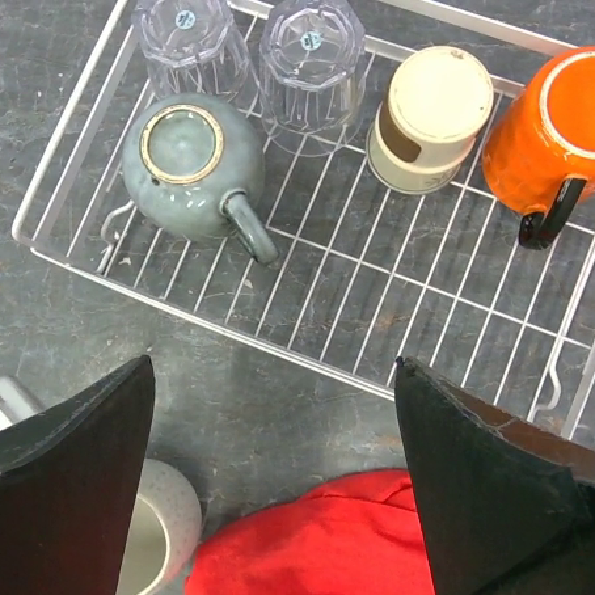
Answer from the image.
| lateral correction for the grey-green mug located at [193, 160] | left |
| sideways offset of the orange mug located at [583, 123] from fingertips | 19 centimetres to the right |
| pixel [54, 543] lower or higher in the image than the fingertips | lower |
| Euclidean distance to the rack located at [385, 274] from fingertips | 31 centimetres |
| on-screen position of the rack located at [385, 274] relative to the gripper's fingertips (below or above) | above |
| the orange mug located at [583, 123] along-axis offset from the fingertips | 20 centimetres |
